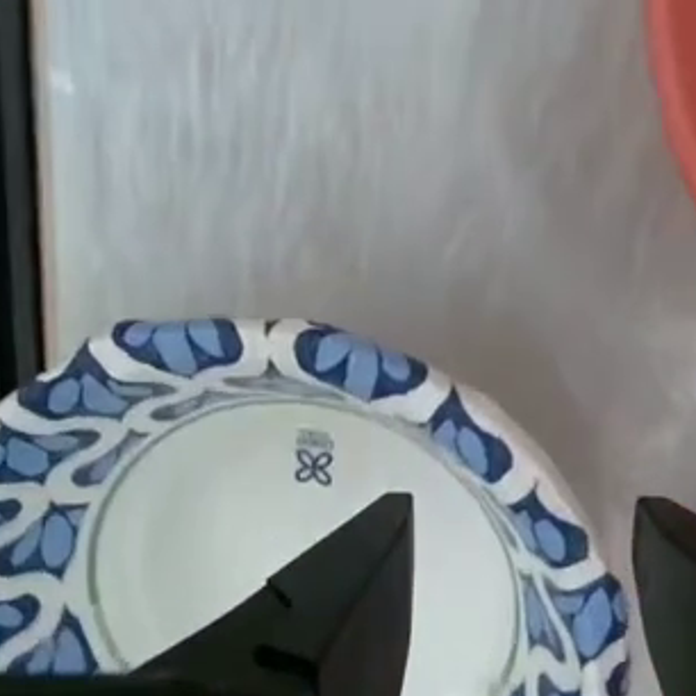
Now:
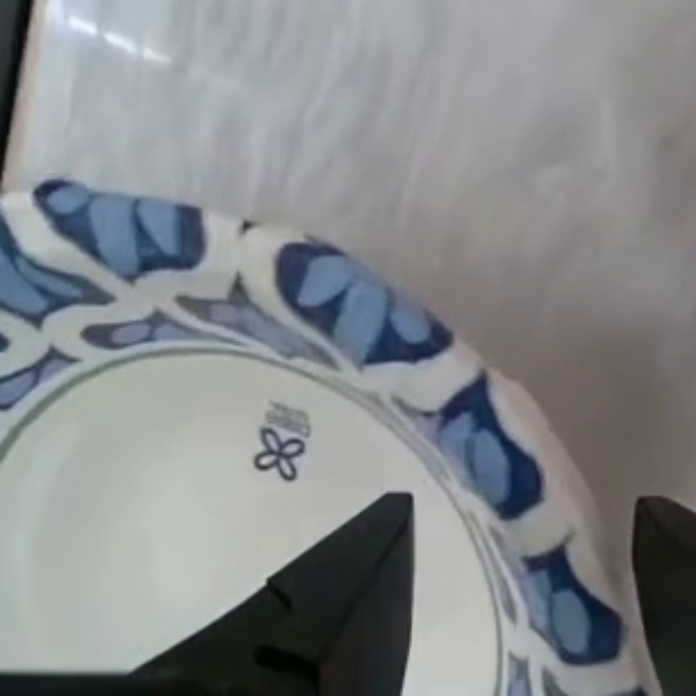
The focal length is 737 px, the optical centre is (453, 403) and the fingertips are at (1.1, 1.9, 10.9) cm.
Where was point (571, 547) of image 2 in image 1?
[539, 491]
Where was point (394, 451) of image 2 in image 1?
[399, 445]
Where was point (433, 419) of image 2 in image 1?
[426, 427]
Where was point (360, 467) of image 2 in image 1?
[378, 464]
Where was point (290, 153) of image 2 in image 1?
[266, 248]
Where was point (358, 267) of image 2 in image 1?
[352, 335]
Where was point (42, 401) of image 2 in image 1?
[124, 469]
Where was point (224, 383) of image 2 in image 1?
[259, 423]
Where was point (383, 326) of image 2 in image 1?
[378, 373]
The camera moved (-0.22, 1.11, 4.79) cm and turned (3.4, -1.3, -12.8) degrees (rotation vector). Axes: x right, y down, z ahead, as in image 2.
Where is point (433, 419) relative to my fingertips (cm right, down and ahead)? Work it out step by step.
Match in image 1: (426, 427)
Lens distortion: small
Without the rotation = (426, 427) rotated by (-3.4, 1.3, 12.8) degrees = (433, 466)
Parallax in y = 466 - 419 = 47 px
Pixels from centre = 466 - 403 = 63 px
Depth = (focal length · move down - pixels from centre · move ahead) / parallax = (737 · 1.11 - 63 · 4.79) / 47 = (818.07 - 301.77) / 47 = 516.3 / 47 = 11.0 cm
Right of the camera = (x - centre x) · depth / focal length = (433 - 453) · 11.0 / 737 = -0.3 cm
Down from the camera = (y - centre y) · depth / focal length = (419 - 403) · 11.0 / 737 = 0.2 cm
From the fingertips = (right, down, depth) - fingertips = (-0.3, 0.2, 11.0) - (1.1, 1.9, 10.9) = (-1.4, -1.7, 0.1) cm
Between the fingers? maybe
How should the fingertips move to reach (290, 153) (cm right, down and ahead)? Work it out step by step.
Match in image 1: (266, 248)
Lens distortion: small
Without the rotation = (266, 248) rotated by (-3.4, 1.3, 12.8) degrees = (319, 259)
Parallax in y = 259 - 153 = 106 px
Pixels from centre = 259 - 403 = -144 px
Depth = (focal length · move down - pixels from centre · move ahead) / parallax = (737 · 1.11 - (-144) · 4.79) / 106 = (818.07 - (-689.76)) / 106 = 1507.83 / 106 = 14.2 cm
Right of the camera = (x - centre x) · depth / focal length = (290 - 453) · 14.2 / 737 = -3.1 cm
Down from the camera = (y - centre y) · depth / focal length = (153 - 403) · 14.2 / 737 = -4.8 cm
From the fingertips = (right, down, depth) - fingertips = (-3.1, -4.8, 14.2) - (1.1, 1.9, 10.9) = (-4.2, -6.7, 3.3) cm
Between the fingers? no
